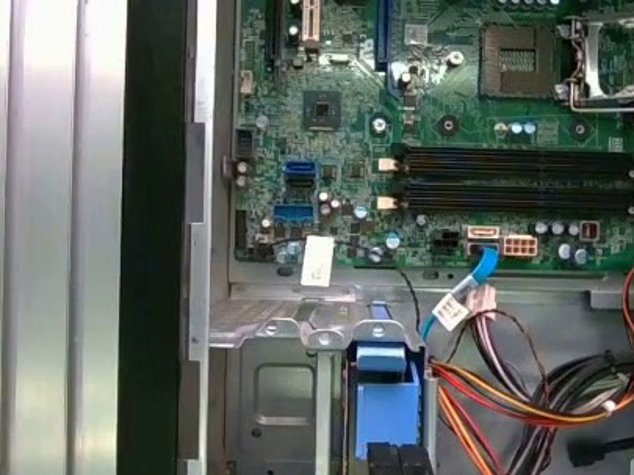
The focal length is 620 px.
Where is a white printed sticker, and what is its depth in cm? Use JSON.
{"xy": [320, 246], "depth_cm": 29.4}
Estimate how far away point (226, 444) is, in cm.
35.9
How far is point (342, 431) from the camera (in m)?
0.214
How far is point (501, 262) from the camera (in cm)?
35.2
